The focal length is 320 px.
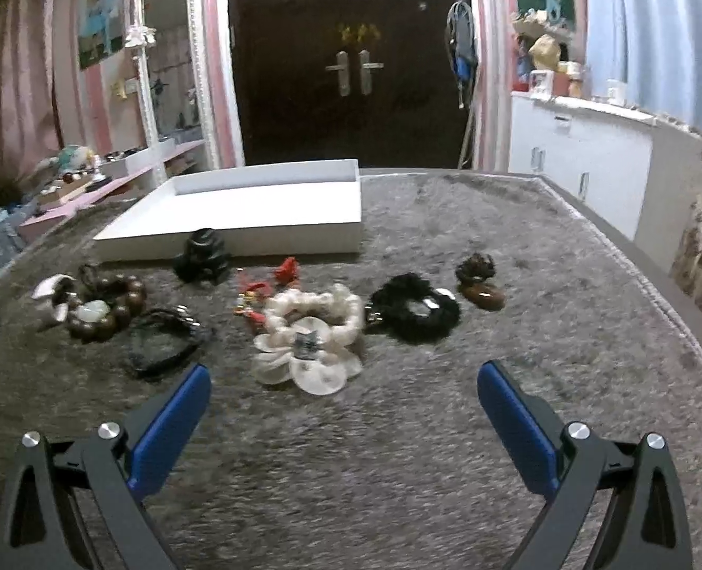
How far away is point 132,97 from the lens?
4.295 ft

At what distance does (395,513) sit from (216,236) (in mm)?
269

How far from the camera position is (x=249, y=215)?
1.341 ft

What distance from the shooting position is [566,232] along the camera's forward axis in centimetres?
34.2

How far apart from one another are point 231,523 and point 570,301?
0.960 ft

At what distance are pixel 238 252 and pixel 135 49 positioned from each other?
1839mm

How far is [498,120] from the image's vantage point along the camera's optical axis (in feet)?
4.690

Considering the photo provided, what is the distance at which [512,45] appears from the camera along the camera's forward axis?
1167mm

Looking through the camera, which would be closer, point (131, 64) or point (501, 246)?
point (501, 246)

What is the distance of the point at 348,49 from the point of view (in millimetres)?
1488

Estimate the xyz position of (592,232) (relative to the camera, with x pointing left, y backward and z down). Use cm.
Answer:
(-32.2, -33.8, -6.4)

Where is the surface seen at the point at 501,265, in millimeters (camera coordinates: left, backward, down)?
(-146, -289, -17)

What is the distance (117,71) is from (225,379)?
2079mm

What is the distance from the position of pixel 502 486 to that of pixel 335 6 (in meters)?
2.066

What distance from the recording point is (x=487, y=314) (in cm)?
23.4

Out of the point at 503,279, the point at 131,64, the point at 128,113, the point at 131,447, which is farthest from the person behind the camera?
the point at 128,113

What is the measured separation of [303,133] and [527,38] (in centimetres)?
142.7

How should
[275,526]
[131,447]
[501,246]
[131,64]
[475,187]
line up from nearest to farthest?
[131,447] < [275,526] < [501,246] < [475,187] < [131,64]

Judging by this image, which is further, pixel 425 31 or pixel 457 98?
pixel 457 98

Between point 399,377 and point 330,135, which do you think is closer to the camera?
point 399,377

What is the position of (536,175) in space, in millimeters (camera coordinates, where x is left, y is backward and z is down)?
(-387, -565, -221)

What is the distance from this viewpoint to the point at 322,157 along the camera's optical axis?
6.169 ft

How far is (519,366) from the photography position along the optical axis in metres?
0.188
